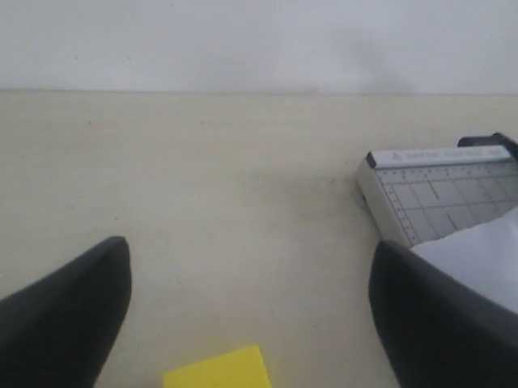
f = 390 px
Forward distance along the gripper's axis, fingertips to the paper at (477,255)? Along where the gripper points, the separation between its tips and the paper at (477,255) is 19.3 cm.
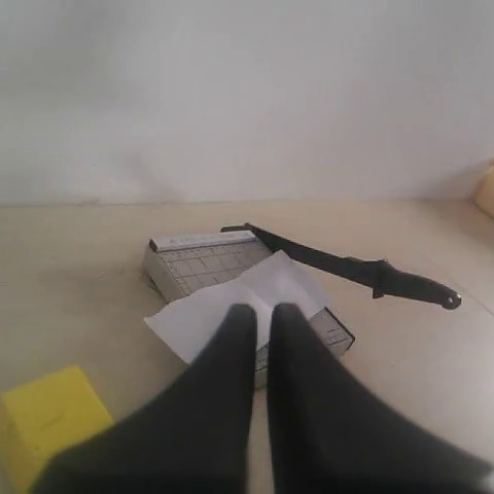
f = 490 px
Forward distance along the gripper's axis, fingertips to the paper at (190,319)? Along where the gripper points, the separation between its tips and the paper at (190,319) is 36.7 cm.
